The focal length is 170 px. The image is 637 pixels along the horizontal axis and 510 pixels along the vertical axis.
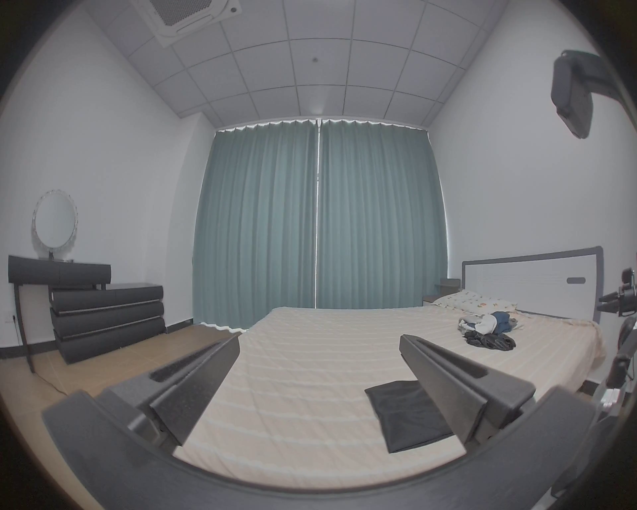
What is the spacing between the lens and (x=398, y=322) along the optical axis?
1110mm

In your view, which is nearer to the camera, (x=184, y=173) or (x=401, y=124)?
(x=184, y=173)

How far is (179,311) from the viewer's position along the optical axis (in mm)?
1698

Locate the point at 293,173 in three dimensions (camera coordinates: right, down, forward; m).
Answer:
(-0.310, -1.039, 2.046)

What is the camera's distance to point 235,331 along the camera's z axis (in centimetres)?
190.6

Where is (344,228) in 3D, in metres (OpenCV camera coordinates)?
(0.305, -0.309, 1.976)

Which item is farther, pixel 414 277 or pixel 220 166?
pixel 220 166

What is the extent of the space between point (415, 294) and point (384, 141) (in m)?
2.09

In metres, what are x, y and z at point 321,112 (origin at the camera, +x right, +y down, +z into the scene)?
(0.052, -1.997, 1.977)

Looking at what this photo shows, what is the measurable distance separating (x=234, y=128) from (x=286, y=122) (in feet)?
2.80

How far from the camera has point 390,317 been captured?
1247 mm

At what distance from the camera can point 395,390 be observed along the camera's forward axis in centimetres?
40.2

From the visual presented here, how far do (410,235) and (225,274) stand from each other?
2.32 metres

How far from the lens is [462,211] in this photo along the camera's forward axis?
1.59 meters

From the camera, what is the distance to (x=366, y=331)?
97.7 centimetres

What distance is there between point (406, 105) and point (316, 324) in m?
2.79

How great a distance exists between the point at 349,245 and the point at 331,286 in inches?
19.94

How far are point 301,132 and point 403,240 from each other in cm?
200.3

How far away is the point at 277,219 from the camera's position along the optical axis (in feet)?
6.58

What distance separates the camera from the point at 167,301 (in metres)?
1.54

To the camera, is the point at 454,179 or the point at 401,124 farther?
the point at 401,124
